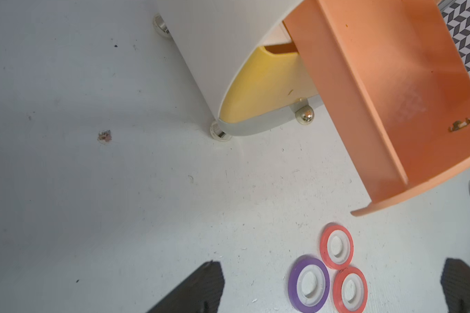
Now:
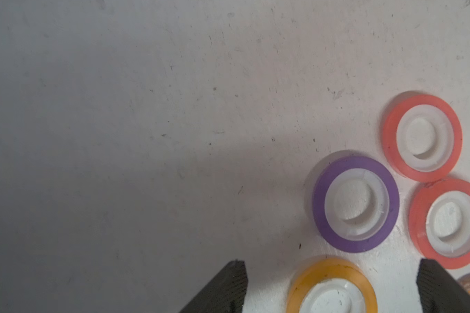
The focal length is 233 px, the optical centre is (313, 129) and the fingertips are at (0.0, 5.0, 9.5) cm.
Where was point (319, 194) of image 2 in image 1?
[294, 280]
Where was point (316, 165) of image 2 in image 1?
[290, 264]
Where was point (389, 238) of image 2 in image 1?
[325, 304]
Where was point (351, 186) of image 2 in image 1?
[307, 275]
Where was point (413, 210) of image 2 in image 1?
[335, 286]
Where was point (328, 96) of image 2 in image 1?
[296, 226]
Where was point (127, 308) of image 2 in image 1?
out of view
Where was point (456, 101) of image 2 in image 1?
[349, 227]
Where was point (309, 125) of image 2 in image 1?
[287, 242]
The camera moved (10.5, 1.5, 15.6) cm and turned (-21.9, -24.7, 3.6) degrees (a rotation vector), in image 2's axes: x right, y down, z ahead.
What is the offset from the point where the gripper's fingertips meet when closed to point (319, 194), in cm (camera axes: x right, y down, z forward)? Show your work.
Match in image 1: (294, 280)
Lens distortion: small
With the camera's turn undone = (294, 280) rotated by (21.9, 24.7, -3.6) degrees = (400, 177)
Parallax in x = 400 - 319 = 81 px
Pixels from centre = 400 - 313 = 87 px
Depth = (focal length × move right - pixels from centre × move ahead) / parallax = (233 × 10.5 - 87 × 15.6) / 81 = (2446.5 - 1357.2) / 81 = 1089.3 / 81 = 13.4 cm
Right of the camera ≈ 0.3 cm
Down from the camera ≈ 3.5 cm
From the fingertips = (right, down, depth) - fingertips = (0.3, 3.5, 13.4) - (0.0, 5.0, 9.5) = (0.3, -1.5, 3.9) cm
Between the fingers? no
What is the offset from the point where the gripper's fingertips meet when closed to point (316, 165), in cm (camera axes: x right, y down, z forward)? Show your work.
Match in image 1: (290, 264)
Lens distortion: small
With the camera's turn undone = (290, 264) rotated by (21.9, 24.7, -3.6) degrees = (396, 164)
Parallax in x = 396 - 316 = 80 px
Pixels from centre = 396 - 313 = 83 px
Depth = (focal length × move right - pixels from centre × move ahead) / parallax = (233 × 10.5 - 83 × 15.6) / 80 = (2446.5 - 1294.8) / 80 = 1151.7 / 80 = 14.4 cm
Right of the camera = (x - centre x) × depth / focal length = (316 - 313) × 14.4 / 233 = 0.2 cm
Down from the camera = (y - centre y) × depth / focal length = (165 - 129) × 14.4 / 233 = 2.2 cm
From the fingertips = (right, down, depth) - fingertips = (0.2, 2.2, 14.4) - (0.0, 5.0, 9.5) = (0.2, -2.8, 4.9) cm
Between the fingers? no
